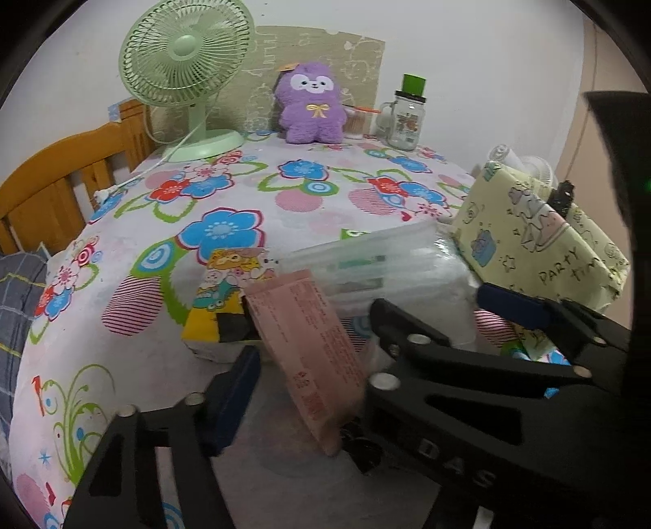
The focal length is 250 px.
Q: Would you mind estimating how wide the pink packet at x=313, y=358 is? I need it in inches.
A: 1.4
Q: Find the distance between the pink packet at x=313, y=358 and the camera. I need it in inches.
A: 4.5
